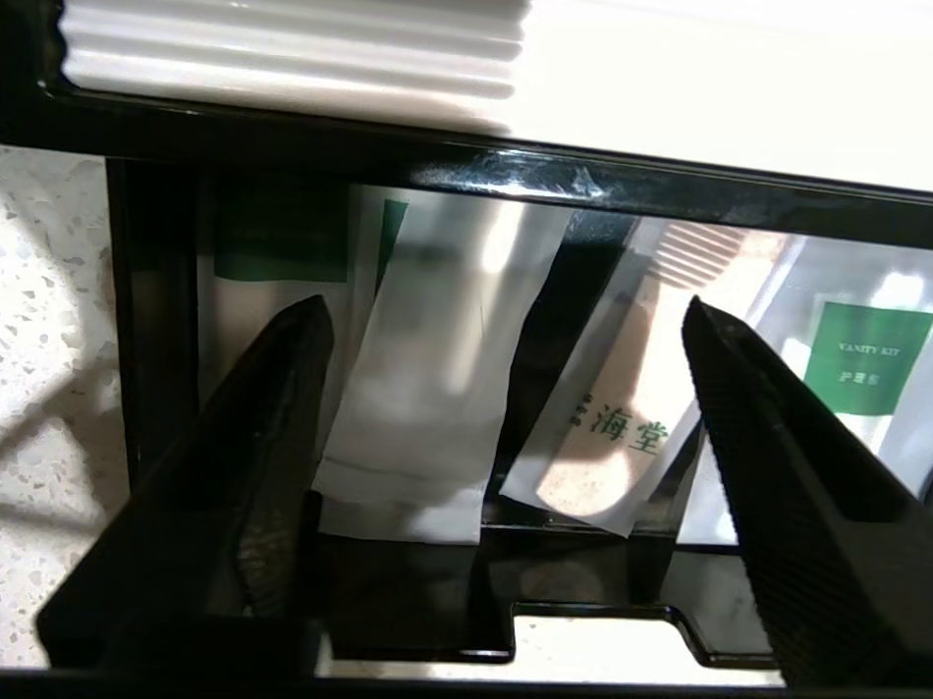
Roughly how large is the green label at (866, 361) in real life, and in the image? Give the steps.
True size ≈ 2.8 cm
Opposite edges: (854, 414), (879, 307)
Apparent size = sqrt((879 - 854)^2 + (414 - 307)^2) = 110 px
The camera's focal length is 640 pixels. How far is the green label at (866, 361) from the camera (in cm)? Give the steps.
Depth = focal length * true size / apparent size = 640 * 2.8 / 110 = 16.3 cm
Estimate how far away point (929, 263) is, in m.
0.151
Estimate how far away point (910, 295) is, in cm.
15.3
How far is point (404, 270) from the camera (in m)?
0.141
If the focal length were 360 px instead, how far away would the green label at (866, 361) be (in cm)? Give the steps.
Depth = focal length * true size / apparent size = 360 * 2.8 / 110 = 9.2 cm
